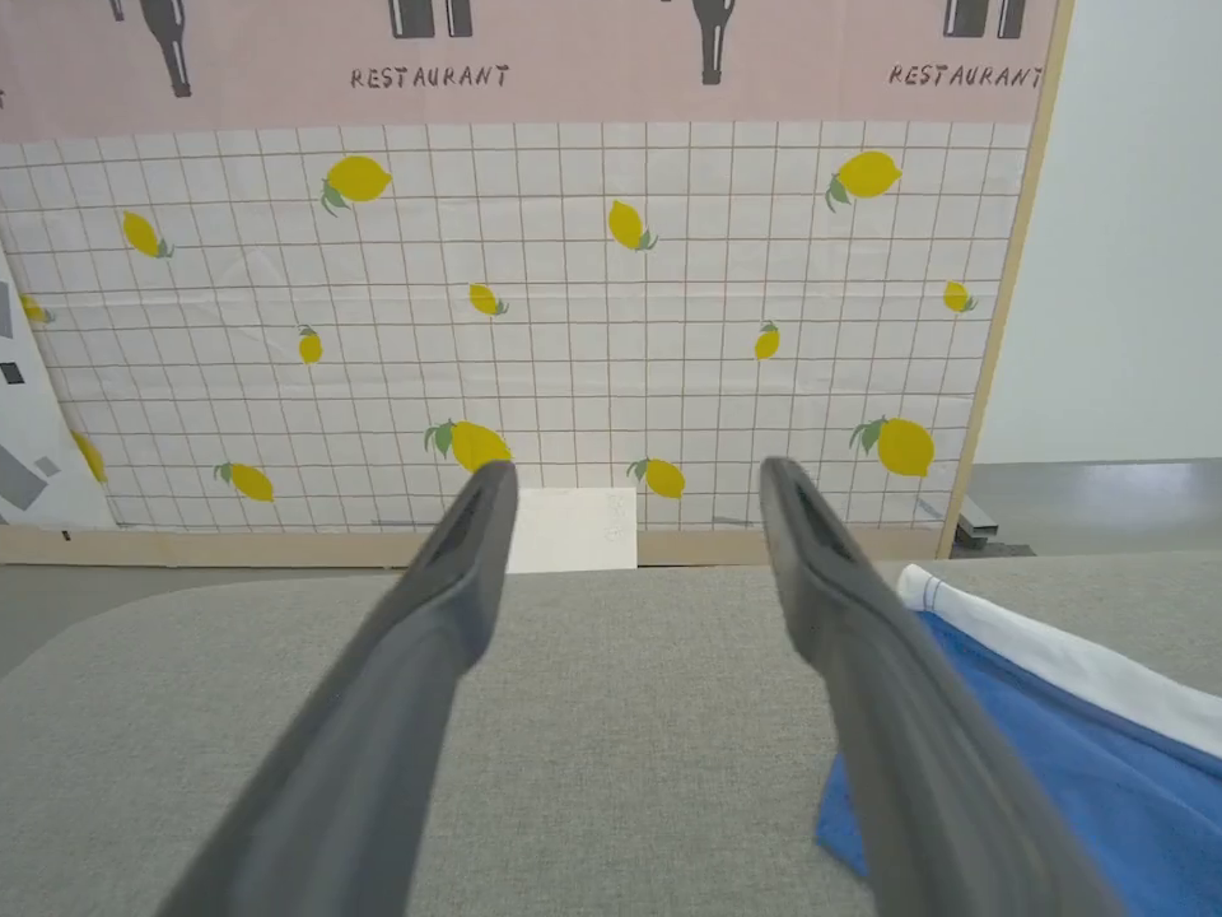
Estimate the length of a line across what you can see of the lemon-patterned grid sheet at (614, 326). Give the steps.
True size ≈ 122.1 cm
Opposite edges: (37, 330), (989, 324)
Size in the image = √((989 - 37)² + (330 - 324)²) = 952 px
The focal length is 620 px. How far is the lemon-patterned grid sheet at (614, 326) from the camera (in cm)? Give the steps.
Depth = focal length · true size / size in the image = 620 · 122.1 / 952 = 79.5 cm
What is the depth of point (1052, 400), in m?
0.997
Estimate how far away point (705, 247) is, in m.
0.738
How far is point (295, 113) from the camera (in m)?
0.675
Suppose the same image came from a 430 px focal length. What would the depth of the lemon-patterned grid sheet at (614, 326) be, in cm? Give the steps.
Depth = focal length · true size / size in the image = 430 · 122.1 / 952 = 55.2 cm
